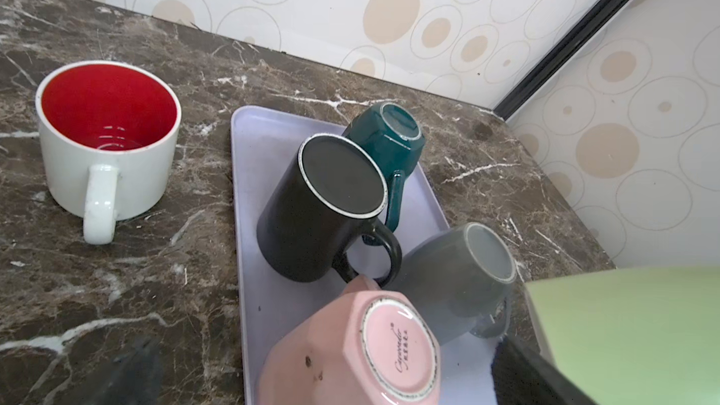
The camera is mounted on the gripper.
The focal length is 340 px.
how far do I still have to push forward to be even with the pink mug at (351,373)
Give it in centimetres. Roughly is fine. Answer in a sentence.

Along where the gripper points, the separation between its tips and the pink mug at (351,373) is 4 centimetres.

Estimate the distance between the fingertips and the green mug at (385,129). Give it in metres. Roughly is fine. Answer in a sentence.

The gap from the gripper tips to the green mug at (385,129) is around 0.23 metres.

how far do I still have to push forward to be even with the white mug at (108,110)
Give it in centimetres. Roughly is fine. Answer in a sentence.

Counting only the direction the gripper points, the white mug at (108,110) is ahead of the jaw tips by 20 centimetres.

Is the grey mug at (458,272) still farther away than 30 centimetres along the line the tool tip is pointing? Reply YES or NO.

NO.

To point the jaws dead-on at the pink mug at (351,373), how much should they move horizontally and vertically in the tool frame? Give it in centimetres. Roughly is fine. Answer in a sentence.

The in-plane displacement from the gripper axis to the pink mug at (351,373) amounts to 1 centimetre to the right and 7 centimetres down.

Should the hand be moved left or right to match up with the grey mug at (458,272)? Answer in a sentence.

With respect to the fingers, the grey mug at (458,272) is located on the right.

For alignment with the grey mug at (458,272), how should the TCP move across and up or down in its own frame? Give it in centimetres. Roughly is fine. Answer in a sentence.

To center the grey mug at (458,272) on the tool axis, the gripper moves 11 centimetres right and 10 centimetres down.

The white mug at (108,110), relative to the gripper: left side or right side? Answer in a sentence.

Measured against the claw, the white mug at (108,110) lies left.

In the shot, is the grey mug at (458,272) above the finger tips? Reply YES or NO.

YES.

